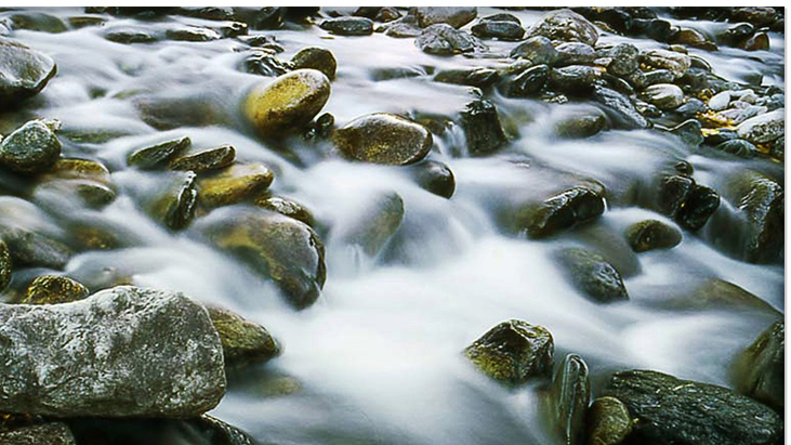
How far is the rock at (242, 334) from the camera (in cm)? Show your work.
Opposite edges: (210, 304), (233, 366)
True size: about 29.9 cm
Size in the image = sqrt((233 - 210)^2 + (366 - 304)^2) = 66 px
Focal length: about 740 px
Distance from the camera = focal length * true size / size in the image = 740 * 29.9 / 66 = 335.2 cm
